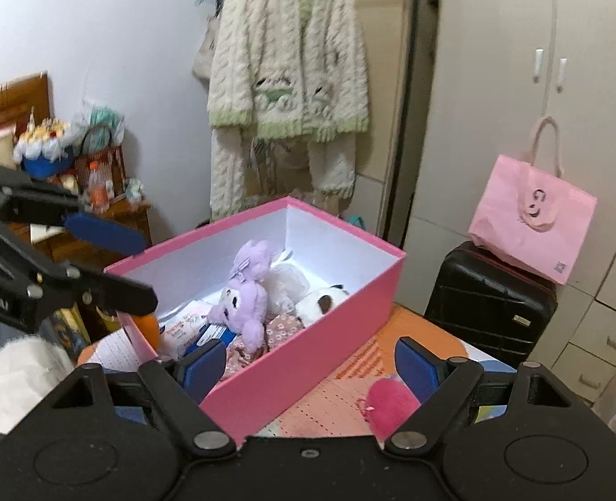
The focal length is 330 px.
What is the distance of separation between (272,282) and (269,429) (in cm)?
15.4

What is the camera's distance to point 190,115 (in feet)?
4.611

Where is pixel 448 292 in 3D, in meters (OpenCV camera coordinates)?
(0.387, 0.112, 0.866)

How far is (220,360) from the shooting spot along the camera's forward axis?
12.4 centimetres

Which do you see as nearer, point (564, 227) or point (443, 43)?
point (564, 227)

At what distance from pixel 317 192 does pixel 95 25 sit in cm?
116.3

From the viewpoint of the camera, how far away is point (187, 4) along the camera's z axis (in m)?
1.096

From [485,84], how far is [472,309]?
0.642 m

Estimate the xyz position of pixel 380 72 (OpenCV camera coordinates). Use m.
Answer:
(0.259, -0.646, 1.075)

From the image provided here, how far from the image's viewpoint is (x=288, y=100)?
94.2 centimetres

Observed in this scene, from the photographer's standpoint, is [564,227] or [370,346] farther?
[564,227]

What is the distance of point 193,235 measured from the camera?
0.392 metres

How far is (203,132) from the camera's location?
1.490m

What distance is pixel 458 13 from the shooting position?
2.390 feet

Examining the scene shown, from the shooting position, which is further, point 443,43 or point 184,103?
point 184,103

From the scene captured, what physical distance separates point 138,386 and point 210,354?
37 mm

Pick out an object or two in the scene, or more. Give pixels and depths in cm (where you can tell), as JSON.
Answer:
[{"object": "purple plush", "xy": [248, 298], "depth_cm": 32.9}, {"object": "pink fuzzy ball", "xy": [388, 401], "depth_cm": 28.9}, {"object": "pink box", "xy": [314, 334], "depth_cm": 28.7}, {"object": "fluffy white robe", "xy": [288, 69], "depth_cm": 89.8}, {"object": "floral cloth", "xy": [283, 327], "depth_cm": 34.0}, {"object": "cluttered side table", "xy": [126, 216]}]

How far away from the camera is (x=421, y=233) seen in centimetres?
110.1
